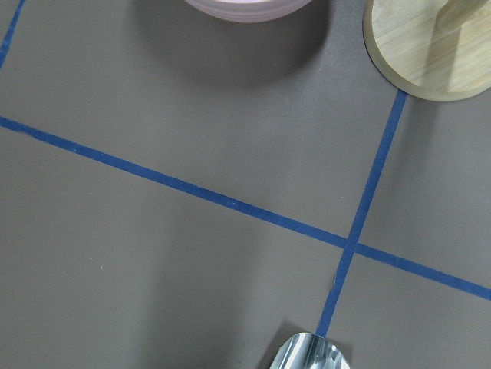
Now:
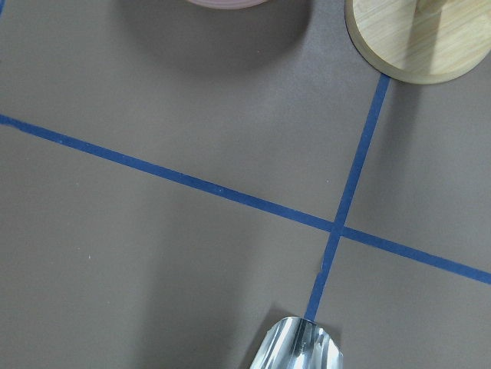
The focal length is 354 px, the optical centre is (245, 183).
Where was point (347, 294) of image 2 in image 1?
[359, 311]
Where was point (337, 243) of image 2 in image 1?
[350, 260]
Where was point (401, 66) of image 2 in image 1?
[419, 83]
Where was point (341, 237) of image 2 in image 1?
[355, 254]
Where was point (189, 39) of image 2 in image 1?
[205, 50]
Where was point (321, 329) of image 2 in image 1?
[333, 346]
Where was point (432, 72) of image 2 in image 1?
[450, 90]
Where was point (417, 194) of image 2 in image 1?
[432, 212]
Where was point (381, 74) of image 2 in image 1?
[398, 91]
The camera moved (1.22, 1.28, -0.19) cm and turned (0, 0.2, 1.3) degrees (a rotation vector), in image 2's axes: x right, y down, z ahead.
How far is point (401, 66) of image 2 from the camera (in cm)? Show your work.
Match in image 1: (419, 83)
Lens distortion: small
Without the rotation = (419, 83) rotated by (0, -0.2, -1.3) degrees = (415, 79)
Shift in x = 415 - 401 = 14 px
Pixels from centre = 415 - 245 = 170 px
Depth = (focal length × move right - pixels from centre × move ahead) / shift = (354 × 1.22 - 170 × (-0.19)) / 14 = (431.88 - (-32.3)) / 14 = 464.18 / 14 = 33.2 cm
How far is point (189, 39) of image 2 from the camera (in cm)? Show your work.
Match in image 1: (205, 50)
Lens distortion: small
Without the rotation = (205, 50) rotated by (0, -0.2, -1.3) degrees = (201, 51)
Shift in x = 201 - 189 = 12 px
Pixels from centre = 201 - 245 = -44 px
Depth = (focal length × move right - pixels from centre × move ahead) / shift = (354 × 1.22 - (-44) × (-0.19)) / 12 = (431.88 - 8.36) / 12 = 423.52 / 12 = 35.3 cm
